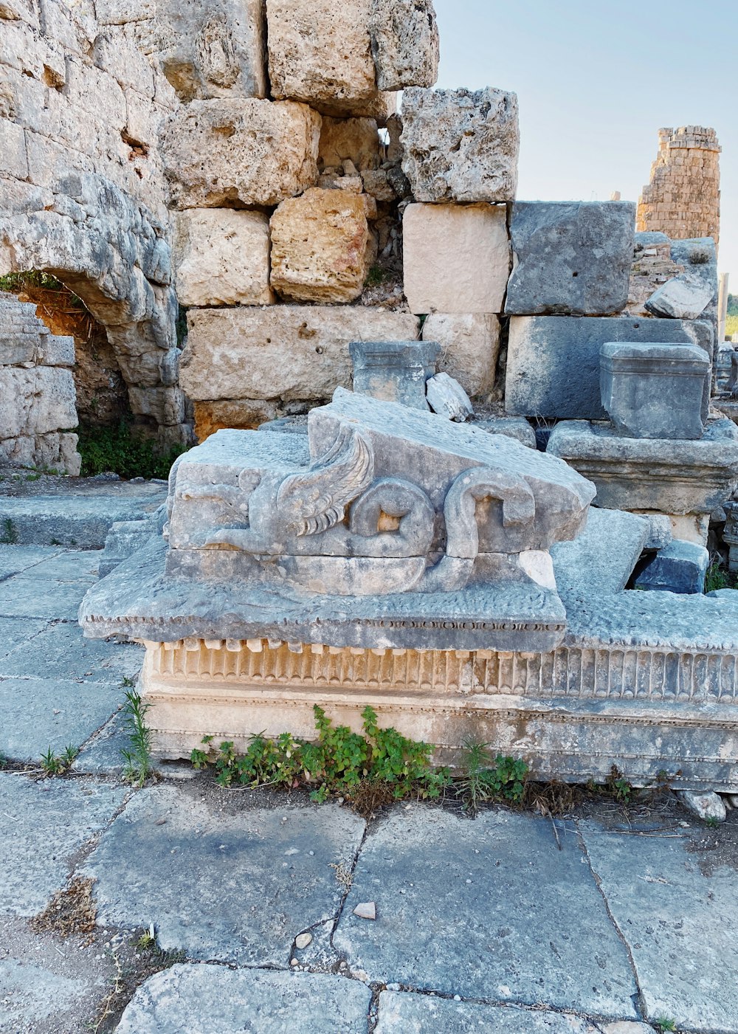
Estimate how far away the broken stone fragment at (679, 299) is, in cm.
439.1
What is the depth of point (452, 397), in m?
4.240
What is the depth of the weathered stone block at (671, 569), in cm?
319.5
